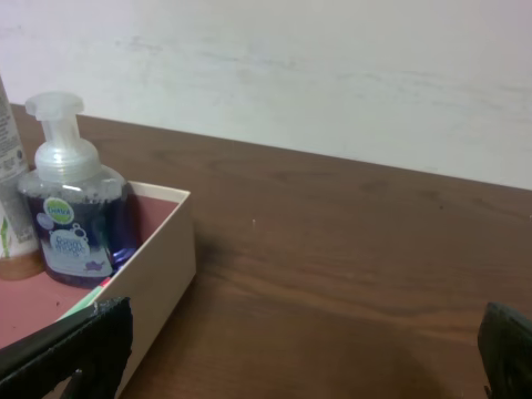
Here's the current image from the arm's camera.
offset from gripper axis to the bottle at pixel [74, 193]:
17.2 centimetres to the left; 3.8 centimetres down.
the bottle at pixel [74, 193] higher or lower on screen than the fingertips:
Higher.
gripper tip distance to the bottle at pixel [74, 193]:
24.7 centimetres.
